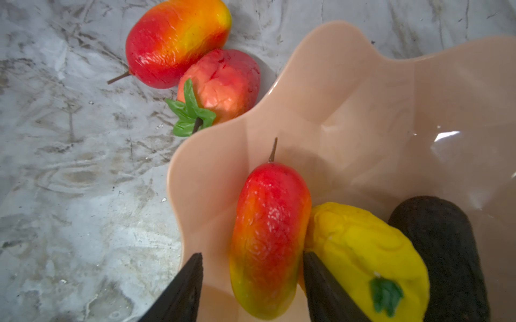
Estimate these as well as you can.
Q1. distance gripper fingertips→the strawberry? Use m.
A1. 0.098 m.

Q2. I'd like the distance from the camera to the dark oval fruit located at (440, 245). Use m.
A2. 0.105 m.

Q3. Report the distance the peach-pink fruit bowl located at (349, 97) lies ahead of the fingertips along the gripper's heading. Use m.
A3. 0.062 m.

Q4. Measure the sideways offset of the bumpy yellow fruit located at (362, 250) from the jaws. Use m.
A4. 0.052 m to the right.

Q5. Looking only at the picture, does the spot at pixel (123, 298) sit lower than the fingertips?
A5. Yes.

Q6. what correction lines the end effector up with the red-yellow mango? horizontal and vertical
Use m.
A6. 0.007 m to the right and 0.018 m up.

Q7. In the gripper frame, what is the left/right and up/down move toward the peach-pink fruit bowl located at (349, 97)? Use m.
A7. 0.062 m to the right and 0.069 m up.

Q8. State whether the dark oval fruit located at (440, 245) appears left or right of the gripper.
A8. Right.

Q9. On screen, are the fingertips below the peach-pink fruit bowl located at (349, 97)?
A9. Yes.

